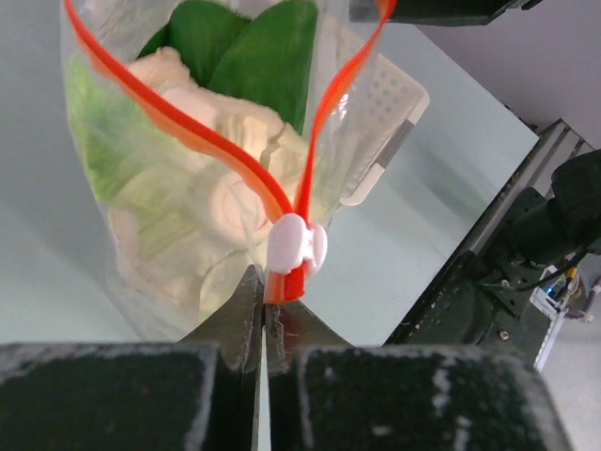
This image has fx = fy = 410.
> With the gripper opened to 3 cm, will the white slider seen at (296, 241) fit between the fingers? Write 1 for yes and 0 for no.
1
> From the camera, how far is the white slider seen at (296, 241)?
10.1 cm
